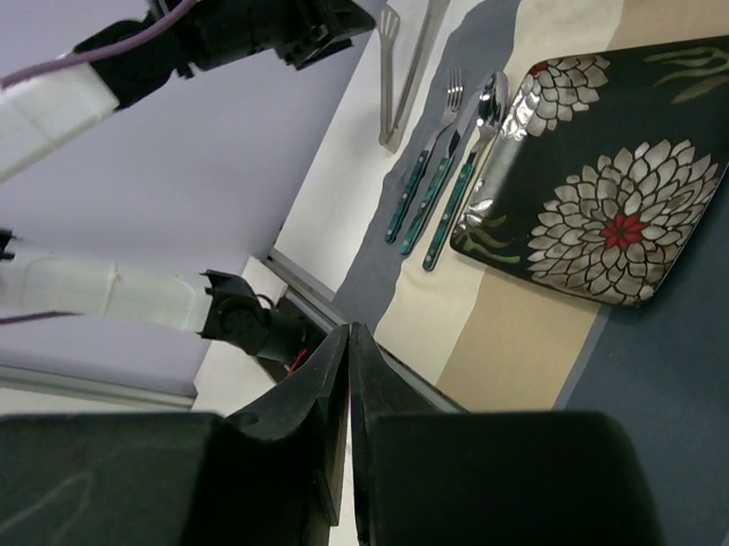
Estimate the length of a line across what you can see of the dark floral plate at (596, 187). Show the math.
True span ≈ 19.1 cm
Edges: (549, 287), (660, 46)
Apparent span = √((660 − 549)² + (287 − 46)²) = 265 px
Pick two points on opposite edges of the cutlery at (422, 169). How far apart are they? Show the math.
True span ≈ 18.9 cm
Edges: (401, 224), (461, 73)
Apparent span = √((461 − 401)² + (224 − 73)²) = 162 px
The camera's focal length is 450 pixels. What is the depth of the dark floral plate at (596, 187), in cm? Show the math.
Distance = focal length × true span ÷ apparent span = 450 × 19.1 ÷ 265 = 32.4 cm
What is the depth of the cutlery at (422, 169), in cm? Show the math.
Distance = focal length × true span ÷ apparent span = 450 × 18.9 ÷ 162 = 52.5 cm
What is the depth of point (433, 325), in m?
0.431
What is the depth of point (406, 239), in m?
0.496
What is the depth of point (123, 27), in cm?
38.9
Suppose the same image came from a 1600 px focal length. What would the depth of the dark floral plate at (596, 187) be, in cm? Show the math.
Distance = focal length × true span ÷ apparent span = 1600 × 19.1 ÷ 265 = 115.3 cm
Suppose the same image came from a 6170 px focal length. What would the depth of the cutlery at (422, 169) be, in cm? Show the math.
Distance = focal length × true span ÷ apparent span = 6170 × 18.9 ÷ 162 = 719.8 cm
